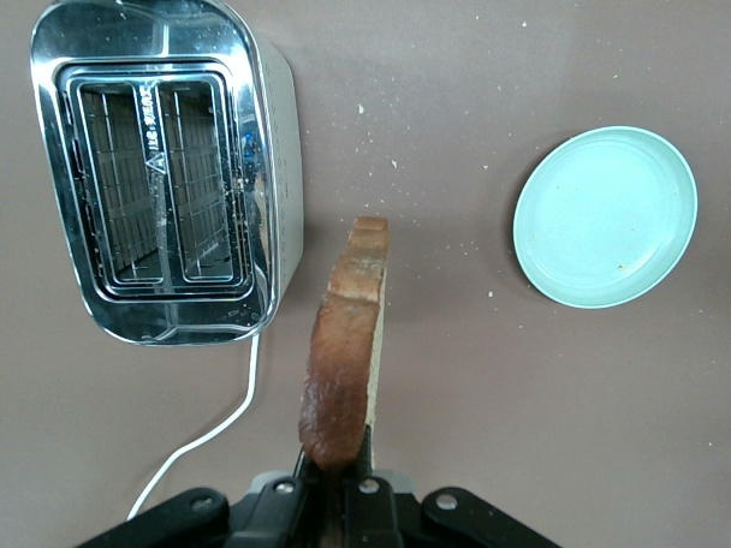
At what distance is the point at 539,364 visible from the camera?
0.574 metres

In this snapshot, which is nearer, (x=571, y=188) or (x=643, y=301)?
(x=571, y=188)

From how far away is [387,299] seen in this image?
54.6 centimetres

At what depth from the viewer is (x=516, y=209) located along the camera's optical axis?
50.1 cm

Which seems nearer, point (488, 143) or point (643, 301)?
point (488, 143)

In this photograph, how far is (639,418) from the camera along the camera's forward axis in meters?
0.599

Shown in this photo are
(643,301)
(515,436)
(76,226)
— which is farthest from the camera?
(515,436)

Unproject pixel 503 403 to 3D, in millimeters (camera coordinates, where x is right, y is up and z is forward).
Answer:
(175, -164, 590)

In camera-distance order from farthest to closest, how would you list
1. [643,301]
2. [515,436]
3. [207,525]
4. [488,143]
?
[515,436], [643,301], [488,143], [207,525]

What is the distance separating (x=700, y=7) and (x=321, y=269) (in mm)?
467

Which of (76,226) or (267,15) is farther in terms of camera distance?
(267,15)

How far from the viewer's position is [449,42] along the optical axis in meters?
0.464

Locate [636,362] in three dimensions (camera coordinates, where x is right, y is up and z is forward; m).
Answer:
(0.338, -0.110, 0.574)

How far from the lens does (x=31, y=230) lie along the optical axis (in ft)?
1.688

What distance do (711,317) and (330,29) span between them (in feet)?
1.806

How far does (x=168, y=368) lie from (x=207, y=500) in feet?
1.659

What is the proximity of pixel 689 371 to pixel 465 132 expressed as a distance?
1.366ft

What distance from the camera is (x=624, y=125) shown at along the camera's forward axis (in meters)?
0.490

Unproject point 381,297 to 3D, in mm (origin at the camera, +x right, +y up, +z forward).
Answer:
(5, -8, 156)

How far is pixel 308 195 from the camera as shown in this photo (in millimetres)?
508

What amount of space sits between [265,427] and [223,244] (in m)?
0.305

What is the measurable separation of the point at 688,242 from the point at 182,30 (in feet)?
1.816

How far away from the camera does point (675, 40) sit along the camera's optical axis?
466 mm
